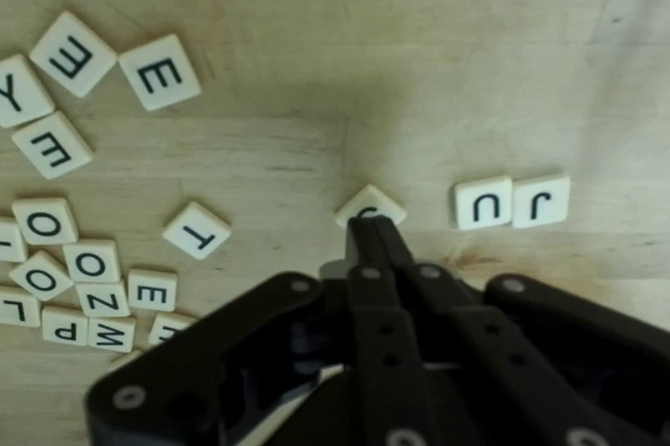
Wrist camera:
- Am I right that the tile at (157, 67) is wider than 4 cm?
= no
